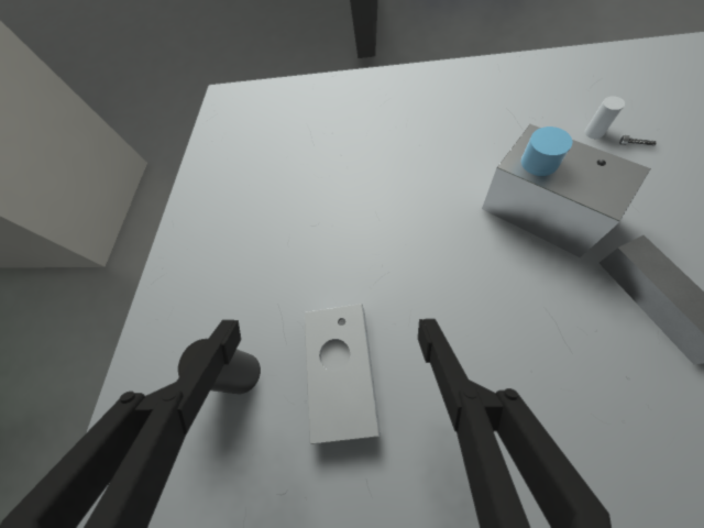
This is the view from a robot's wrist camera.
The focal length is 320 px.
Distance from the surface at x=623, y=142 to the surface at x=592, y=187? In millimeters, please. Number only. 111
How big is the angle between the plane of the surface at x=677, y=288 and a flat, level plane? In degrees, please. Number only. 0
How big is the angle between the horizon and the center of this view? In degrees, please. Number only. 64
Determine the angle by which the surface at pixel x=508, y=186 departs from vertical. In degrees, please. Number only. 0
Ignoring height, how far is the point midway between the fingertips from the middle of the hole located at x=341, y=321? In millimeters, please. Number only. 19
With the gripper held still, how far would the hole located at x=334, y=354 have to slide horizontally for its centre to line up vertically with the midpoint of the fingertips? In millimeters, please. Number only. 9
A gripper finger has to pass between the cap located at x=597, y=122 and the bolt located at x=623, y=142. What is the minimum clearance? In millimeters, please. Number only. 13
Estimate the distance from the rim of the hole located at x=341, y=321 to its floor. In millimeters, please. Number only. 4
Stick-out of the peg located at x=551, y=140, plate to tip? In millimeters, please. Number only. 20
